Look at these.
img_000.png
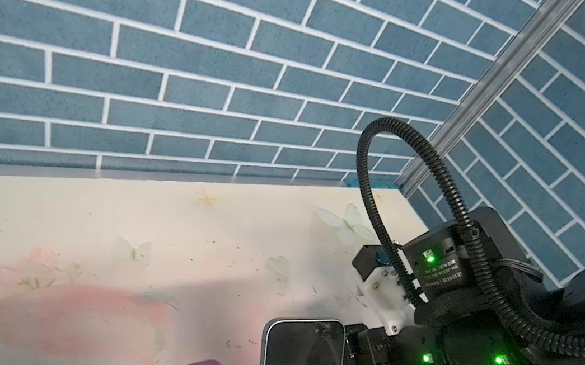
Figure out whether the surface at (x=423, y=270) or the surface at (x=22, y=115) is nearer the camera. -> the surface at (x=423, y=270)
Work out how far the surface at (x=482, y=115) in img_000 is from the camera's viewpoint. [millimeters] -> 746 mm
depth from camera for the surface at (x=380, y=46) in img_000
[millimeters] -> 572 mm
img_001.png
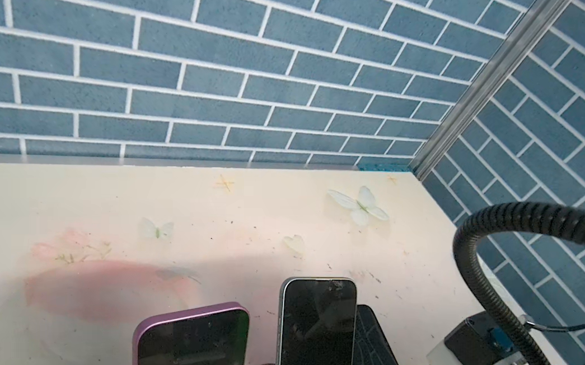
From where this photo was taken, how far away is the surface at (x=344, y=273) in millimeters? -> 533 mm
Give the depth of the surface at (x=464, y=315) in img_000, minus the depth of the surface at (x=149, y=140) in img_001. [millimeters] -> -257 mm
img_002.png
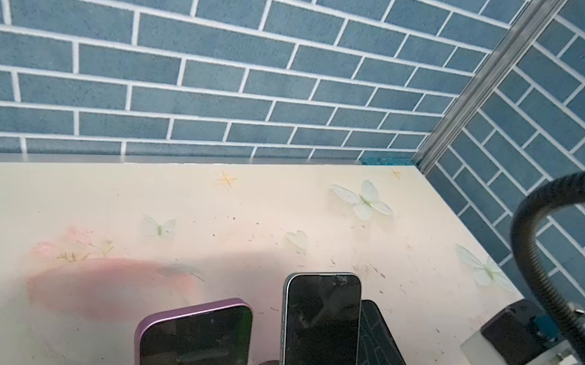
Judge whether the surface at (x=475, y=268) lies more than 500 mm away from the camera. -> yep
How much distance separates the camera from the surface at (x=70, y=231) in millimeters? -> 387 mm
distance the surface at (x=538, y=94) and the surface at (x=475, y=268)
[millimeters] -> 288 mm
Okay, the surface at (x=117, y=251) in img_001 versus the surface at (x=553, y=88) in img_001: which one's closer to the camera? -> the surface at (x=117, y=251) in img_001
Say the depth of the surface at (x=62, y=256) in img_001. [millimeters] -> 366 mm
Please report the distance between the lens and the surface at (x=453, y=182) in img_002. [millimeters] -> 815 mm
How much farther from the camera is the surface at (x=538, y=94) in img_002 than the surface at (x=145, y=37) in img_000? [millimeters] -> 290 mm
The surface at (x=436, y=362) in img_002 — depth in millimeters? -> 476 mm
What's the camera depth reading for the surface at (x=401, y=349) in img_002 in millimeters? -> 466 mm
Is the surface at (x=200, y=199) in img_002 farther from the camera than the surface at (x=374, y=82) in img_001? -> nope
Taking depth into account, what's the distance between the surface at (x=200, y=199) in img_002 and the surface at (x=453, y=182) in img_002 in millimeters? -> 544 mm
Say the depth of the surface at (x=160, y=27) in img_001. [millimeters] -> 446 mm
